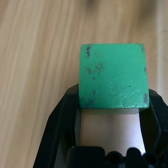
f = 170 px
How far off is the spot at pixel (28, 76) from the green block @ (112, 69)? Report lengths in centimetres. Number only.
14.9
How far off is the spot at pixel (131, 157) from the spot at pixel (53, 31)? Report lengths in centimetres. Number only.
20.8
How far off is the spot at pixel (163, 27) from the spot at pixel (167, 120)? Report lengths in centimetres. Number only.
16.9
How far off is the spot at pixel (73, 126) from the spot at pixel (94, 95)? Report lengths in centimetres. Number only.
2.2
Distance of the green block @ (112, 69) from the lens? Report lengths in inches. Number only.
3.7
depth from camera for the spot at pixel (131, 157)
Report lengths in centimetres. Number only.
6.0
